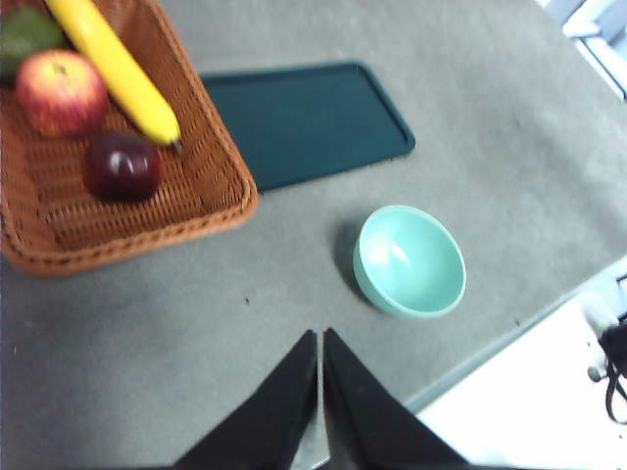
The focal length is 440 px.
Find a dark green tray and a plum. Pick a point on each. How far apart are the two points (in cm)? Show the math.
Dark green tray: pixel (304, 122), depth ≈ 54.9 cm
Plum: pixel (120, 167), depth ≈ 35.5 cm
Difference in the image plane ≈ 16.2 cm
Depth difference = 54.9 - 35.5 = 19.4 cm
Distance = √(difference in the image plane² + depth difference²) = √(16.2² + 19.4²) = 25.3 cm
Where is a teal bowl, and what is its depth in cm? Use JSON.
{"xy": [409, 261], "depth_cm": 50.0}
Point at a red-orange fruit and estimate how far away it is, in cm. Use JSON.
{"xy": [62, 90], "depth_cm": 36.2}
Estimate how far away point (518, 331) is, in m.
0.53
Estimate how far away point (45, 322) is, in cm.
34.6
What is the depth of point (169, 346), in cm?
37.2
